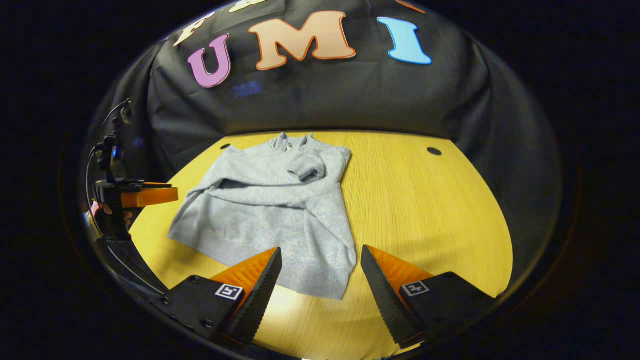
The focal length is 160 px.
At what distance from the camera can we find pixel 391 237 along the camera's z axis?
0.229 meters

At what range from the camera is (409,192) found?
0.987 feet

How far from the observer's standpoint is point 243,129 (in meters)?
0.642

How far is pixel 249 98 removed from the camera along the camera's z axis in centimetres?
52.4

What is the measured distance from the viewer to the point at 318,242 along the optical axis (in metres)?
0.235

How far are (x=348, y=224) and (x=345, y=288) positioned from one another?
0.115 meters

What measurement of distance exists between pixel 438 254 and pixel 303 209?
10.37 inches

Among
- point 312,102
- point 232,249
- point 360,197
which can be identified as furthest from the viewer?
point 312,102

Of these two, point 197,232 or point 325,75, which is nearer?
point 197,232

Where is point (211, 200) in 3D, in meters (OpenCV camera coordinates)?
(-0.265, 0.044, 0.326)

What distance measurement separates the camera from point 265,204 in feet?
0.996

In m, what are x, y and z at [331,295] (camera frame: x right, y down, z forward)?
(0.015, 0.169, 0.166)

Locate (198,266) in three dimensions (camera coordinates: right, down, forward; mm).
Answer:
(-227, 174, 194)

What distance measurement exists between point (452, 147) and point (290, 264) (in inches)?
26.14

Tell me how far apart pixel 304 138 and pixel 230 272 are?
458 mm

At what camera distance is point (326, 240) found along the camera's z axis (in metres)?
0.237

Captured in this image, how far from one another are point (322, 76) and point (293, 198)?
487mm

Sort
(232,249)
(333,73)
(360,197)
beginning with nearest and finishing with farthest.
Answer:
(232,249) → (360,197) → (333,73)

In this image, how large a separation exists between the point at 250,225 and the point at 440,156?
56.0 centimetres

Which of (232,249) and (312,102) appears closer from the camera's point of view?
(232,249)

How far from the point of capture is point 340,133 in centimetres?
55.7

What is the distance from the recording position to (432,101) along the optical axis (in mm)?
420
